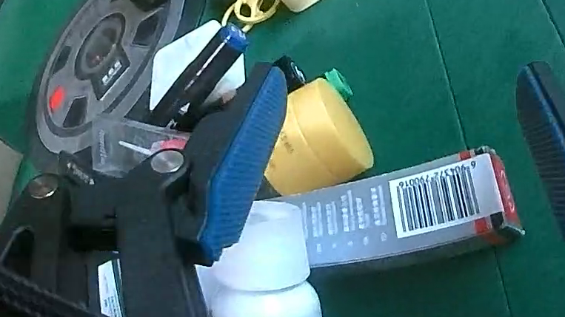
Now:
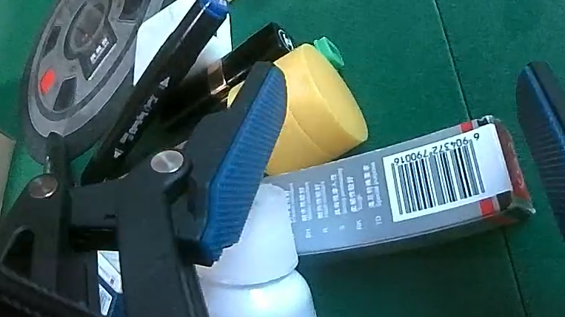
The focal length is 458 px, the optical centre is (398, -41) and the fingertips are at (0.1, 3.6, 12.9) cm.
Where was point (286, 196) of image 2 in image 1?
[300, 213]
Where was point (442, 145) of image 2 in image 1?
[442, 171]
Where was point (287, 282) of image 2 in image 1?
[298, 291]
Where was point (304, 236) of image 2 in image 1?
[316, 250]
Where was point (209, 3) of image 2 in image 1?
[230, 36]
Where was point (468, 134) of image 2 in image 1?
[465, 162]
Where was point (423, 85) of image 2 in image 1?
[425, 118]
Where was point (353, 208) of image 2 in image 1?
[361, 225]
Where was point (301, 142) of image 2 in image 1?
[313, 166]
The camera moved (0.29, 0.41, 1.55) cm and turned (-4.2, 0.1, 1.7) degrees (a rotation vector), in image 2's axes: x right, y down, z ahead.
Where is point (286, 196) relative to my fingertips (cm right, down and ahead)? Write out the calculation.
Match in image 1: (300, 213)
Lens distortion: noticeable, but triangulation still works here
With the camera's turn undone = (300, 213) rotated by (4.2, -0.1, -1.7) degrees = (310, 173)
Disparity in x = 310 - 286 = 24 px
Pixels from centre = 310 - 398 = -88 px
Depth = (focal length * move right - pixels from centre * move ahead) / disparity = (458 * 0.29 - (-88) * 1.55) / 24 = (132.82 - (-136.4)) / 24 = 269.22 / 24 = 11.2 cm
Right of the camera ~ -3.1 cm
Down from the camera ~ 6.6 cm
Offset = (right, down, depth) - fingertips = (-3.1, 6.6, 11.2) - (0.1, 3.6, 12.9) = (-3.2, 3.0, -1.7) cm
Between the fingers? no
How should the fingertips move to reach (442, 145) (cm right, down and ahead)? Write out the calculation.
Match in image 1: (442, 171)
Lens distortion: too large to triangulate
Estimated depth ~ 11.3 cm
Right of the camera ~ 1.1 cm
Down from the camera ~ 4.9 cm
Offset = (right, down, depth) - fingertips = (1.1, 4.9, 11.3) - (0.1, 3.6, 12.9) = (1.0, 1.3, -1.6) cm
Between the fingers? yes
